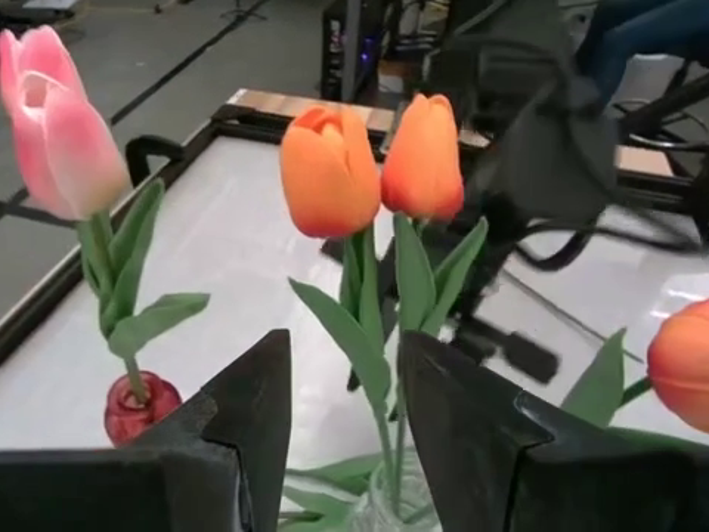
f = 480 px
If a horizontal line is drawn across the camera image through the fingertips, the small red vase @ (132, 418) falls below it.
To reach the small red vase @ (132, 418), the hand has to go left.
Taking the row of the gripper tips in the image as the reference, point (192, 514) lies below it.
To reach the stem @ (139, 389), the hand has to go left.
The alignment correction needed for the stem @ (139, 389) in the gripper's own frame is 11.4 cm left and 11.7 cm down.
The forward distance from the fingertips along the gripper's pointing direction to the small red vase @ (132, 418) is 15.4 cm.
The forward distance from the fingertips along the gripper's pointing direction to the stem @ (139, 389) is 16.0 cm.
